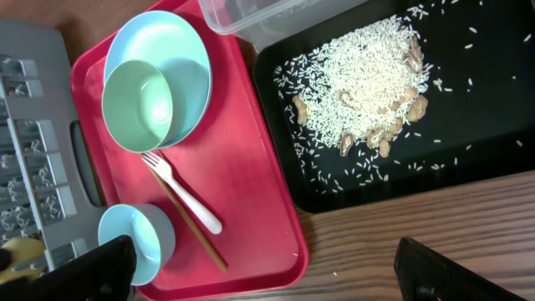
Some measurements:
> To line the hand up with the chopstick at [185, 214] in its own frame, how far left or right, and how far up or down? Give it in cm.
left 11.8cm / down 17.8cm
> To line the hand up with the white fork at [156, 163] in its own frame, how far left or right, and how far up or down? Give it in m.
left 0.162m / down 0.113m
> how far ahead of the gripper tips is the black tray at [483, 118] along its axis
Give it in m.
0.179m
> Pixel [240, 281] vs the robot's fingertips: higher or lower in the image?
lower
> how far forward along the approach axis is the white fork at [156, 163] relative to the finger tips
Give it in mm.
283mm
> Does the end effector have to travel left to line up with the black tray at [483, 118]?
no
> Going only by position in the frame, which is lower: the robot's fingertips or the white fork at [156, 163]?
the robot's fingertips
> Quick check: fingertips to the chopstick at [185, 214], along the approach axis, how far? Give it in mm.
247mm
